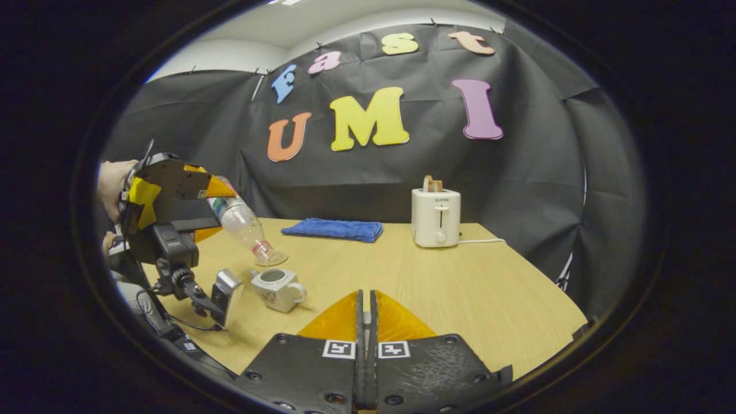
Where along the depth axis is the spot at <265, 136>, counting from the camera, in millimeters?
886 mm.
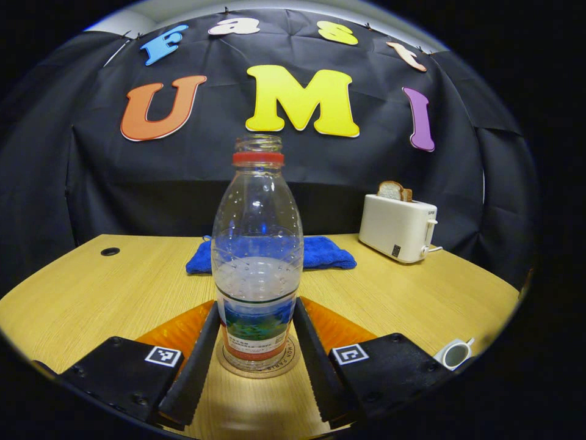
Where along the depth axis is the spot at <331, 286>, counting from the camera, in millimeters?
317 mm.
